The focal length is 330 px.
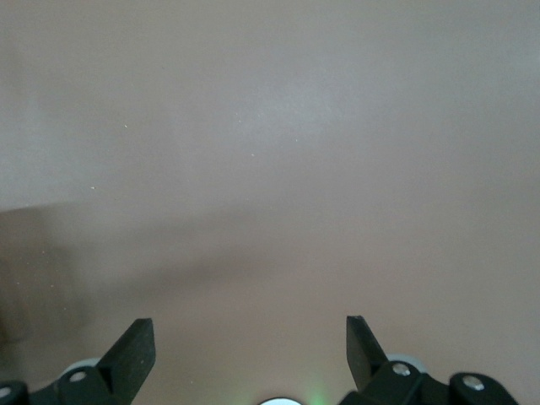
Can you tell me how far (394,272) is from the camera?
68.4 centimetres

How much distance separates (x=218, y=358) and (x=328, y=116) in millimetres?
548

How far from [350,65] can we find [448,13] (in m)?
0.21

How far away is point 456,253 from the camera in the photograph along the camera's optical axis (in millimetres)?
685

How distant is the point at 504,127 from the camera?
2.135ft

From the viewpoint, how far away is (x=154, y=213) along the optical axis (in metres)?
0.64

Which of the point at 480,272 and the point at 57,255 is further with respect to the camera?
the point at 480,272

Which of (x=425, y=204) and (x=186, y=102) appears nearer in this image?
(x=186, y=102)

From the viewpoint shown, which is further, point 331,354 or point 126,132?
point 331,354

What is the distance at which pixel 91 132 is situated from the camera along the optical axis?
61.0 centimetres

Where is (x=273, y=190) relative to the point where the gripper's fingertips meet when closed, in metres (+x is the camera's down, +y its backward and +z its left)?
(-0.086, -0.481, -0.014)

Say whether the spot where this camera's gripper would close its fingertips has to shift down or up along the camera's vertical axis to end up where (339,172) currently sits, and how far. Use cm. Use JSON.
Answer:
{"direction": "up", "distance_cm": 12.2}

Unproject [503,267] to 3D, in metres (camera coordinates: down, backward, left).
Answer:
(0.138, -0.695, -0.497)

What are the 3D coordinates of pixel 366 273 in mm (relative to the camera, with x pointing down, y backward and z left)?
(146, -681, -197)

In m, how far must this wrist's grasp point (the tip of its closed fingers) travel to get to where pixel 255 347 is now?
0.58

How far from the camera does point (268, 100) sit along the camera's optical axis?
2.032ft

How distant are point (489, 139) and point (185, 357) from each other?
0.77 meters

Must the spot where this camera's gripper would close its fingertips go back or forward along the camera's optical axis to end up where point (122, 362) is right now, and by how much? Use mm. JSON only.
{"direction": "back", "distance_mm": 44}

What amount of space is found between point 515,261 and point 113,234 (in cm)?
83.9

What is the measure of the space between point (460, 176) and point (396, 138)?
0.16 metres

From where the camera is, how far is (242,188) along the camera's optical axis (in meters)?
0.64

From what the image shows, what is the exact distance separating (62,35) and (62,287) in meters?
0.48

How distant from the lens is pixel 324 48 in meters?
0.61

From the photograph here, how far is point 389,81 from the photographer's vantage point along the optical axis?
2.054 ft

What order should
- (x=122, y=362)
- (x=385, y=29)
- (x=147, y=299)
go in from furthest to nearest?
(x=147, y=299) → (x=385, y=29) → (x=122, y=362)

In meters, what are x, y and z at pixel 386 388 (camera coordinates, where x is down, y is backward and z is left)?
(0.057, -0.100, -0.035)

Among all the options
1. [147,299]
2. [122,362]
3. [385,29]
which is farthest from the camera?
[147,299]
